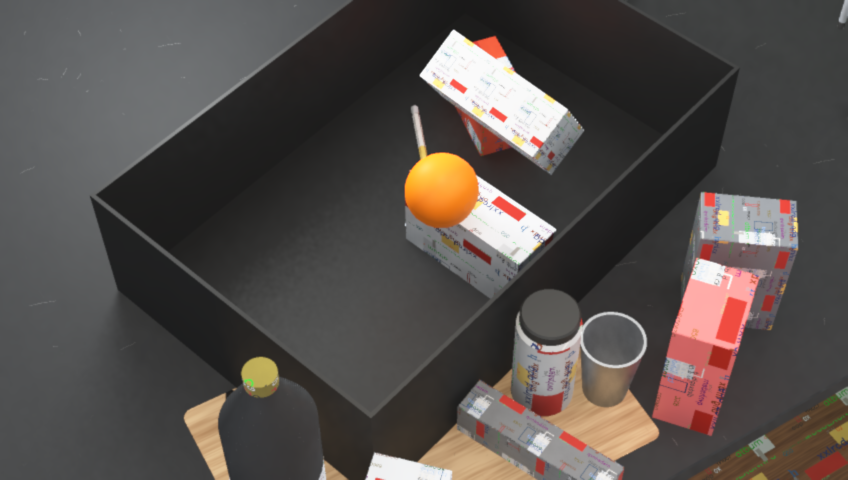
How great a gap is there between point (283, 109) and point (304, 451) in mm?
554

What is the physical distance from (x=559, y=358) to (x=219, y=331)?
13.70 inches

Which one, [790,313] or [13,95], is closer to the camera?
[790,313]

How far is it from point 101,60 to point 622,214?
0.718 metres

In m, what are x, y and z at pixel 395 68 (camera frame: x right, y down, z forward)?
(-0.036, -0.218, 1.846)

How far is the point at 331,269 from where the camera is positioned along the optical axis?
165.7cm

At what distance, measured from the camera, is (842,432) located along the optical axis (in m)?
2.503

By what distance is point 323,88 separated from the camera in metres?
1.739

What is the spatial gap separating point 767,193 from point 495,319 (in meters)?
0.451

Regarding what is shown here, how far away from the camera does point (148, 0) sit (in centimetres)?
193.0

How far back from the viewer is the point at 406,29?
181.4 centimetres

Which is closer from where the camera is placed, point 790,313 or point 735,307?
point 735,307

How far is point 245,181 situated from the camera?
1.719 metres

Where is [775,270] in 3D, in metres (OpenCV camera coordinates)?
(0.368, 0.032, 1.521)

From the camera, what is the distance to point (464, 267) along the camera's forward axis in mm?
1628

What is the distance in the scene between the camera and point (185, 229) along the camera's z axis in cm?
167.6

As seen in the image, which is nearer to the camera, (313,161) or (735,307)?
(735,307)
